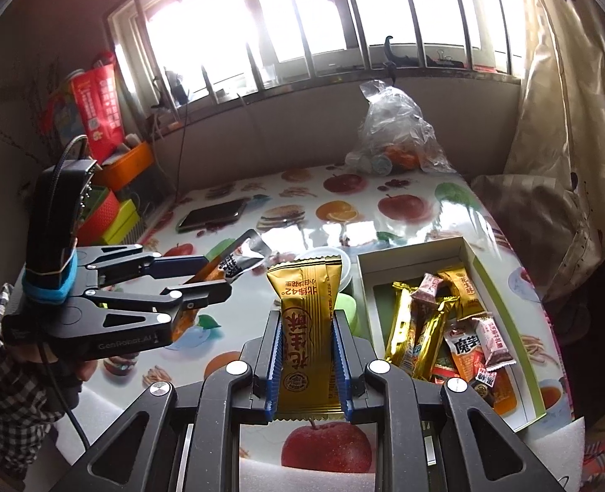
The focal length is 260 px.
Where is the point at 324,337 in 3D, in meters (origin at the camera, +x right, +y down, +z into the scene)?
(0.010, 0.040, 0.108)

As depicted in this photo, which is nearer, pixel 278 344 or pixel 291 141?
pixel 278 344

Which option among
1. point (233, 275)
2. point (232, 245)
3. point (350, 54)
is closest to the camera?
point (233, 275)

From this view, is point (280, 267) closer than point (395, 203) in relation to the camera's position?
Yes

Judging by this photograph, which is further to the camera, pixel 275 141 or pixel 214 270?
pixel 275 141

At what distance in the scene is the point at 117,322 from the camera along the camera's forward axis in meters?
0.116

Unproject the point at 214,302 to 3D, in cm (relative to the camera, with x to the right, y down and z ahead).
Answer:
(-6.6, 4.3, 18.3)

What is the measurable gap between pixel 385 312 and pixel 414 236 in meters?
0.144

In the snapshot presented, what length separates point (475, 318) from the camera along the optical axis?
0.703 ft

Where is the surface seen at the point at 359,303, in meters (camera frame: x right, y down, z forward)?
(0.067, 0.069, 0.295)

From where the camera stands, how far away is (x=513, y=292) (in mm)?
233

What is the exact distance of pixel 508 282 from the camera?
0.806 ft

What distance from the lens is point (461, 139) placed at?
54.7cm

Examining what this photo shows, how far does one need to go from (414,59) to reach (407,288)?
0.586 meters

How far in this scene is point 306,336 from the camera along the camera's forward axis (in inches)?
4.25

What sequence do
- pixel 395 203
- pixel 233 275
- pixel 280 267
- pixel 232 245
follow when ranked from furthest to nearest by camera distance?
pixel 395 203 > pixel 232 245 > pixel 233 275 > pixel 280 267

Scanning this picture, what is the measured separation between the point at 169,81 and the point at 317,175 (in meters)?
0.545

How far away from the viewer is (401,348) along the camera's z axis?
0.665ft

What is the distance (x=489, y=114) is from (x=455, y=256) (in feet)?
1.645

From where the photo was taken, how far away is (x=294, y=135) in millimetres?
625

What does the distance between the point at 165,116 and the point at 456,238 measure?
0.823 meters

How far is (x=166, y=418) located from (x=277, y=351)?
4.7 cm

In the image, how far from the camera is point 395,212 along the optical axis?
0.415 m
